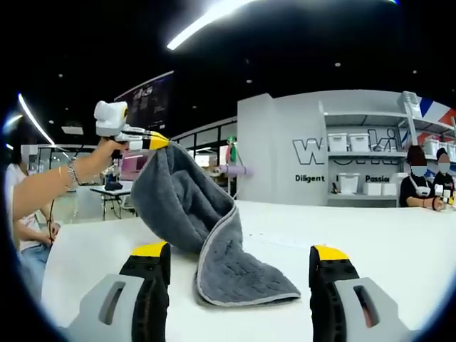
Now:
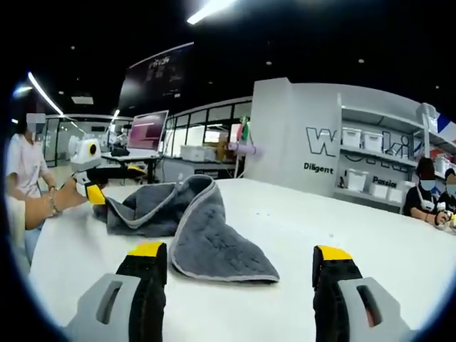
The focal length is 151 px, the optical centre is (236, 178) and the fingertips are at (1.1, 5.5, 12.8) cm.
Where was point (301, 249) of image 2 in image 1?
[298, 261]
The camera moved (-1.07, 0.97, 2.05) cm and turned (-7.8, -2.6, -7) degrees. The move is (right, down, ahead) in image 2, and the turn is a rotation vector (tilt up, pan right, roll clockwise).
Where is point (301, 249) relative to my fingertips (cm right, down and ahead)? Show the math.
Same point in image 1: (298, 261)
Lens distortion: too large to triangulate
Estimated depth ≈ 26.1 cm
Right of the camera ≈ 13.1 cm
Down from the camera ≈ 14.3 cm
Offset = (right, down, depth) − fingertips = (13.1, 14.3, 26.1) − (1.1, 5.5, 12.8) = (12.0, 8.8, 13.3) cm
If I closed now, would that point be between the fingertips? no
